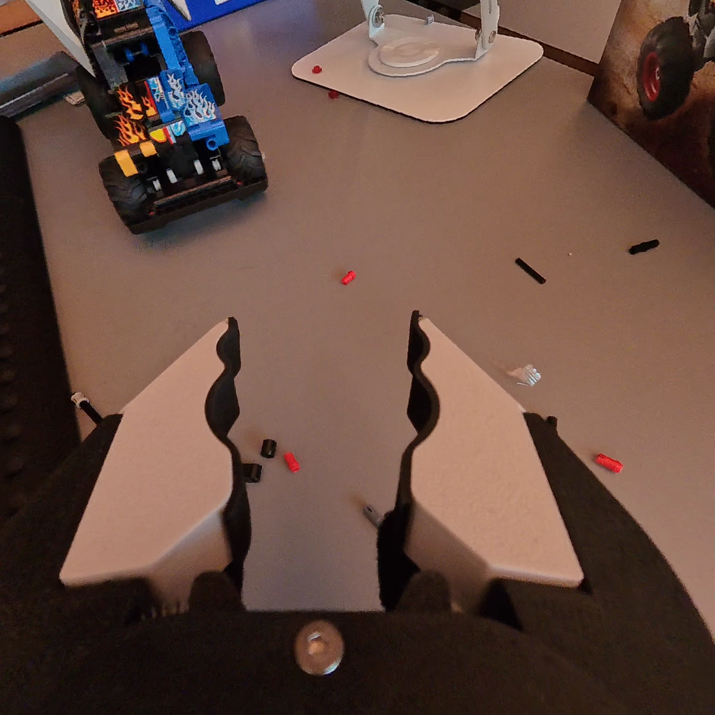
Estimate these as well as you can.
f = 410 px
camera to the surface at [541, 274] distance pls 27.4 centimetres
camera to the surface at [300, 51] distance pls 49.4 centimetres
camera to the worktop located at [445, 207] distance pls 31.6 centimetres
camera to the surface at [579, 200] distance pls 30.7 centimetres
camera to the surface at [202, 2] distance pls 55.8 centimetres
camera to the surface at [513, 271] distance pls 27.7 centimetres
